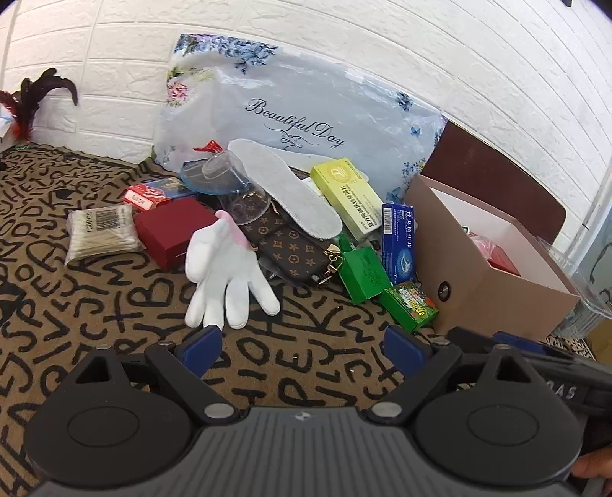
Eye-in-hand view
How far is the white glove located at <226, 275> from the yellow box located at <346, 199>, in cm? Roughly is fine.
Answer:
~19 cm
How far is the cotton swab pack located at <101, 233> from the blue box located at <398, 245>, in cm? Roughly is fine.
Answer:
~35 cm
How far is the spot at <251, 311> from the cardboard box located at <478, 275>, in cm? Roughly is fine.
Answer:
~25 cm
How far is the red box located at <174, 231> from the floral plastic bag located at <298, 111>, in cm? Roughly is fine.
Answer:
~28 cm
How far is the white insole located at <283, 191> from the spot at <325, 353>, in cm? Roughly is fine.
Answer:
~21 cm
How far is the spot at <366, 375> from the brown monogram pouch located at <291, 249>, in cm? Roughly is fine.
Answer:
~16 cm
